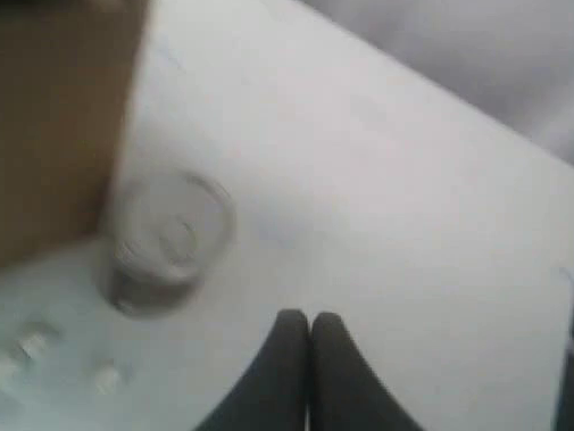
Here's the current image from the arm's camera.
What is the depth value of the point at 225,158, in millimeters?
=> 515mm
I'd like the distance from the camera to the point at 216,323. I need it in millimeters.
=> 444mm
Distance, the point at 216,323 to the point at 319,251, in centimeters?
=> 11.3cm
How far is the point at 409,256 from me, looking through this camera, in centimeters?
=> 52.6cm
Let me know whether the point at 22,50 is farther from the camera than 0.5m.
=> no
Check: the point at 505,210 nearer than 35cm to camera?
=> no
